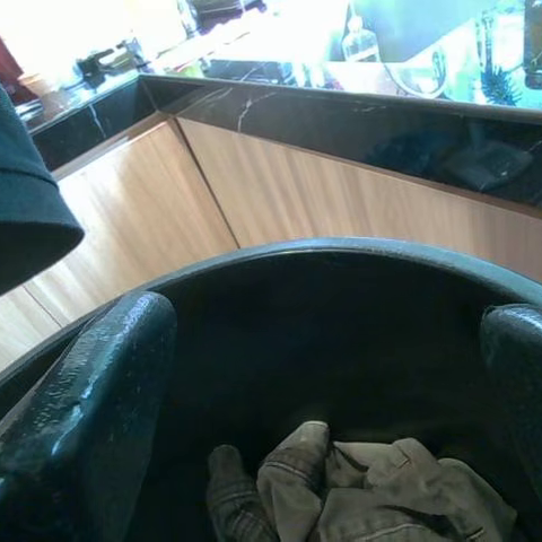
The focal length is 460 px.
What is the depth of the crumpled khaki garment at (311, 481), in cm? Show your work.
Actual size ~ 15.8 cm
Edges: (209, 481), (486, 481)
Size in pixels = 486 - 209 = 277 px
Distance = focal length * actual size / size in pixels = 460 * 15.8 / 277 = 26.2 cm
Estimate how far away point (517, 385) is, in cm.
8.7
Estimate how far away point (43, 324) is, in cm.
127.5
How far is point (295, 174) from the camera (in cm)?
83.5
